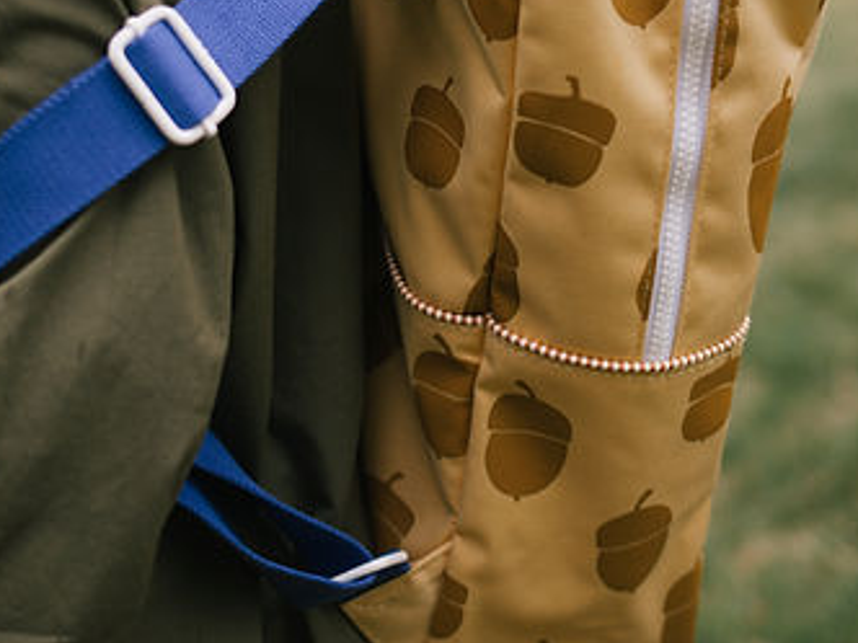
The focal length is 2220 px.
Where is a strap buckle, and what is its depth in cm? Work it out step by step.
Location: (148, 89)
Edge pixels: (130, 19), (213, 135)
Size in the image = √((213 − 130)² + (135 − 19)²) = 143 px
Actual size ≈ 4.3 cm
Distance from the camera = focal length × actual size ÷ size in the image = 2220 × 4.3 ÷ 143 = 66.8 cm
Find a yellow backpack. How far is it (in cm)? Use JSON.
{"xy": [572, 99], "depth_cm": 71.6}
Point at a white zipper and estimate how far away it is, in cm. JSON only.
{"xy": [693, 6], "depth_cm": 71.8}
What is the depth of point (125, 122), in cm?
66.5
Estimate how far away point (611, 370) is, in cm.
74.7
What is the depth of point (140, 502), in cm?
67.4
